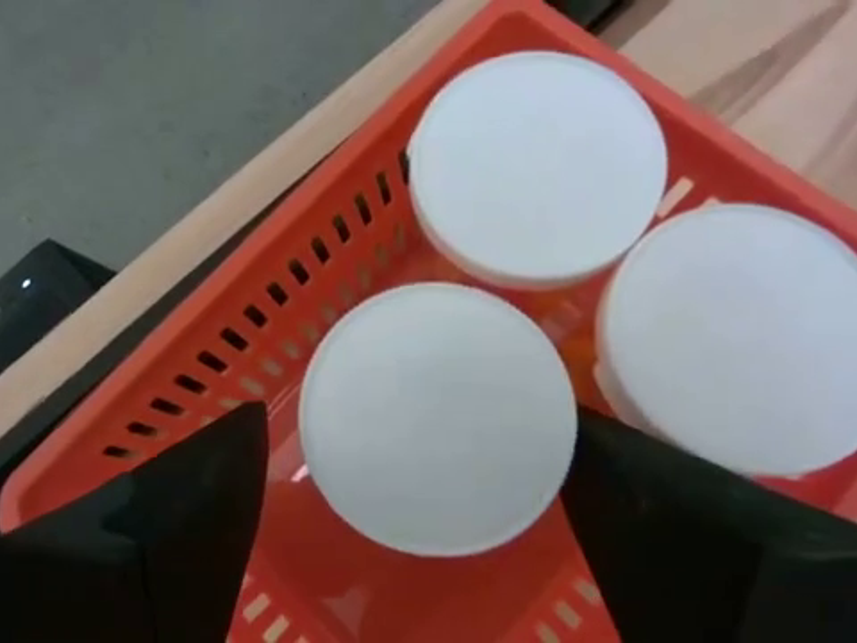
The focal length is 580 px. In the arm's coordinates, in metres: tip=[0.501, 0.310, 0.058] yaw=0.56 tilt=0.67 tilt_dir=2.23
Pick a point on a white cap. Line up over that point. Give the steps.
White cap: pixel (438, 408)
Spot straight below the gripper: (414, 428)
Offset right in the picture ≈ 0.004 m
Offset up in the picture ≈ 0.000 m
Picture right, in the arm's axes = (cos(yaw), sin(yaw)) = (cos(0.56), sin(0.56)) = (0.847, 0.531)
Picture up, in the arm's axes = (-sin(yaw), cos(yaw)) = (-0.531, 0.847)
Move = offset right * picture right + offset up * picture up = 0.004 * (0.847, 0.531) + 0.000 * (-0.531, 0.847) = (0.003, 0.002) m
New position = tip + move = (0.501, 0.310) + (0.003, 0.002) = (0.504, 0.312) m
Distance to move = sqrt(0.003^2 + 0.002^2) = 0.004 m
Lined up before moving (within 0.02 m)? 0.004 < 0.02, so yes
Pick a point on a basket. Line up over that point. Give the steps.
Basket: pixel (340, 590)
Spot straight below the gripper: (414, 428)
Offset right in the picture ≈ -0.020 m
Offset up in the picture ≈ -0.034 m
Picture right, in the arm's axes = (cos(yaw), sin(yaw)) = (cos(0.56), sin(0.56)) = (0.847, 0.531)
Picture up, in the arm's axes = (-sin(yaw), cos(yaw)) = (-0.531, 0.847)
Move = offset right * picture right + offset up * picture up = -0.020 * (0.847, 0.531) + (-0.034) * (-0.531, 0.847) = (0.001, -0.039) m
New position = tip + move = (0.501, 0.310) + (0.001, -0.039) = (0.502, 0.271) m
Distance to move = sqrt(0.001^2 + (-0.039)^2) = 0.039 m
Lined up before moving (within 0.02 m)? 0.039 >= 0.02, so no
